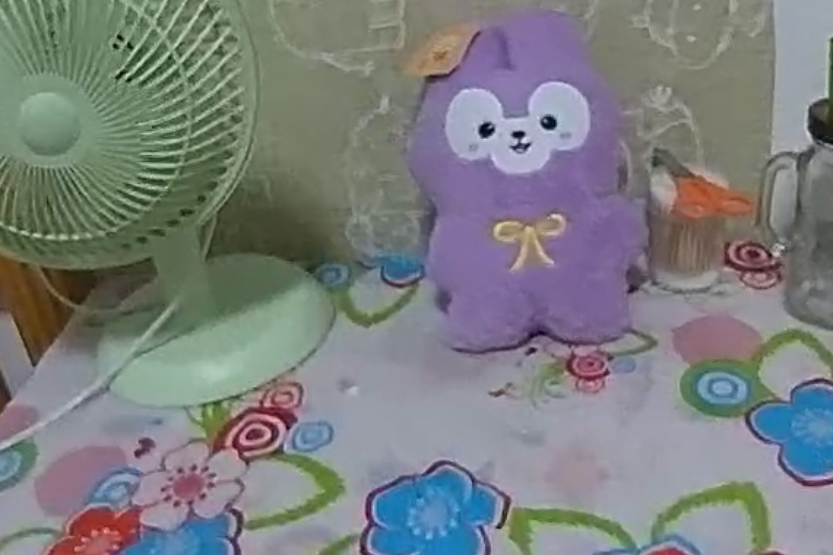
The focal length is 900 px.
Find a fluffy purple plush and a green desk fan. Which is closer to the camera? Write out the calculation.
Fluffy purple plush: at (518, 136), depth ~ 55.5 cm
Green desk fan: at (70, 57), depth ~ 38.9 cm
Compare the depths: 38.9 < 55.5
Answer: green desk fan
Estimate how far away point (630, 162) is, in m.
0.663
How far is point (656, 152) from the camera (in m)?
0.639
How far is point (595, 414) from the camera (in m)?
0.520
